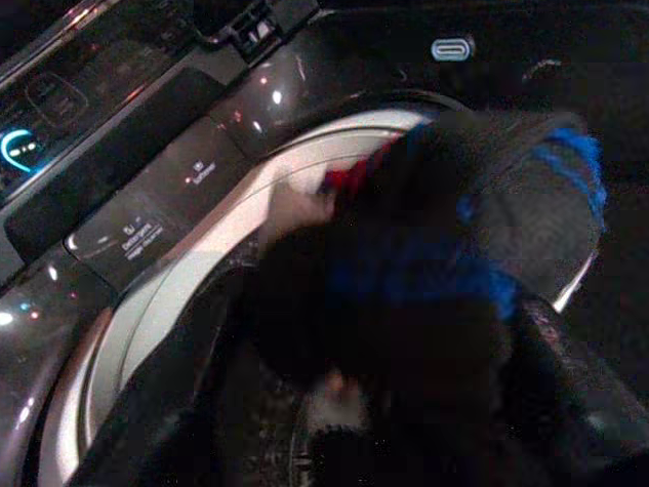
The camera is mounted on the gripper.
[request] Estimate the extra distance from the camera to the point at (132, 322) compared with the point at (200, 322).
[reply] approximately 36.4cm
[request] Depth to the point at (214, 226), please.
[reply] approximately 46.9cm
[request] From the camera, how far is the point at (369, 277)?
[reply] approximately 6.6cm
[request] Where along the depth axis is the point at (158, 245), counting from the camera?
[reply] approximately 42.6cm
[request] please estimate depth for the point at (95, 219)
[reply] approximately 39.3cm
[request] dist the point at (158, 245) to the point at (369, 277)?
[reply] approximately 40.2cm
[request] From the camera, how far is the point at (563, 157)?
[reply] approximately 10.8cm
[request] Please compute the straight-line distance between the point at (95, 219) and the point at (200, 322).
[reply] approximately 37.5cm
